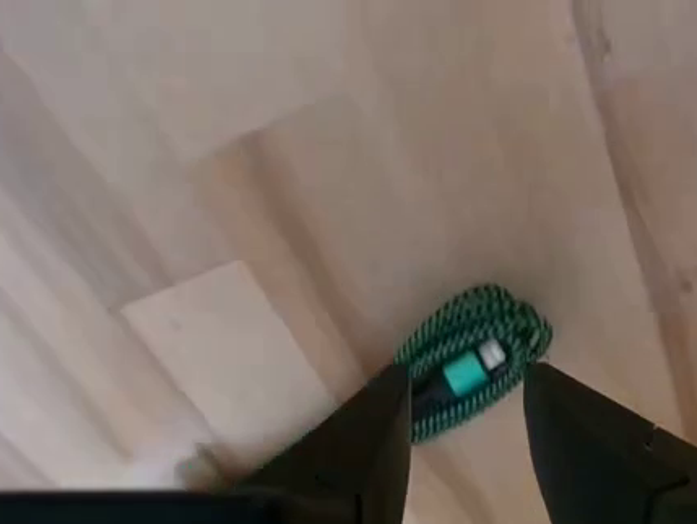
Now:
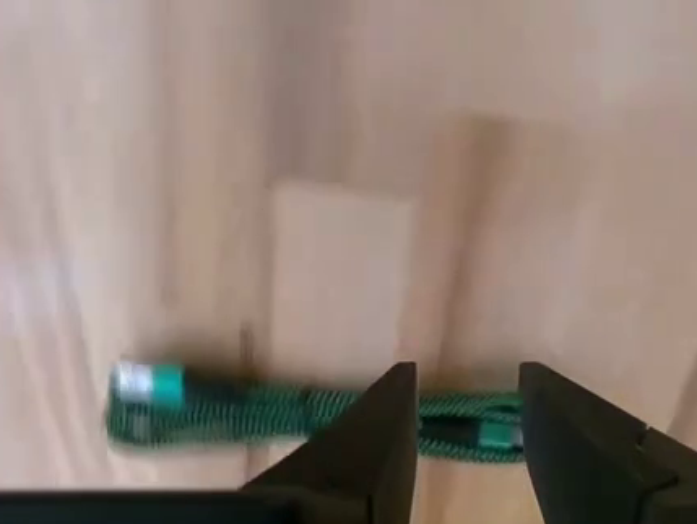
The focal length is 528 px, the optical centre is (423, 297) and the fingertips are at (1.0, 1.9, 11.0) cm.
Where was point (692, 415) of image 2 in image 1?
[679, 313]
